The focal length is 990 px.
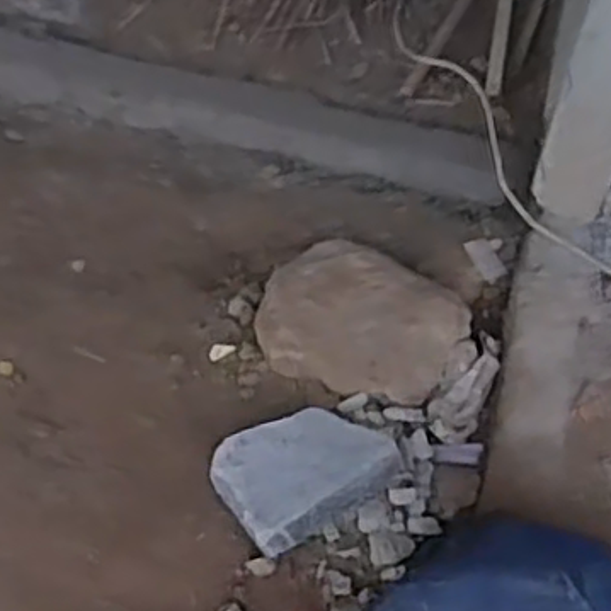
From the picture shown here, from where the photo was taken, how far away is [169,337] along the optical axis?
1.77 m

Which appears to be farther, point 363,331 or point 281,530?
point 363,331

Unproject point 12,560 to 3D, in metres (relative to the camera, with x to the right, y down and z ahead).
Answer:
(-0.452, 0.394, 1.569)

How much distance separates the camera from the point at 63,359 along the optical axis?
1.77 meters

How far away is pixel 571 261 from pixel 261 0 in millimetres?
956

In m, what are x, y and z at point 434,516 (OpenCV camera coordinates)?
(0.200, 0.326, 1.535)

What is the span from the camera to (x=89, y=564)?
1565mm

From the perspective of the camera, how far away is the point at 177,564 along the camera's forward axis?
5.107 ft

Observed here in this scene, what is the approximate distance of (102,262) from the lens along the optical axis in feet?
6.16

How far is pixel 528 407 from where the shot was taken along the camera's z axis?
5.193ft

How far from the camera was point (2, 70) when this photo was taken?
86.29 inches

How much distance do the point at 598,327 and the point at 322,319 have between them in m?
0.49

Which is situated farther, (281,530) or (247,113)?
(247,113)

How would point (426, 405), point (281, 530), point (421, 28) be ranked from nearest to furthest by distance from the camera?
point (281, 530)
point (426, 405)
point (421, 28)

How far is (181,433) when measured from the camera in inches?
65.62

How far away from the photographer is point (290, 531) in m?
1.48

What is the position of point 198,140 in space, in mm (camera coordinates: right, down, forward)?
(-230, -355, 2113)

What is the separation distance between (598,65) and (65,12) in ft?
4.08

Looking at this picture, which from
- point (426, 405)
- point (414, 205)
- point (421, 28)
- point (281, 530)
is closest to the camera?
point (281, 530)

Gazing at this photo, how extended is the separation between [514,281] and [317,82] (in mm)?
634

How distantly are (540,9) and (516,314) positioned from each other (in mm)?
884

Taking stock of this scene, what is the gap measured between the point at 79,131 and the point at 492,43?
36.85 inches

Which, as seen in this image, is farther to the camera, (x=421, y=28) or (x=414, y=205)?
(x=421, y=28)
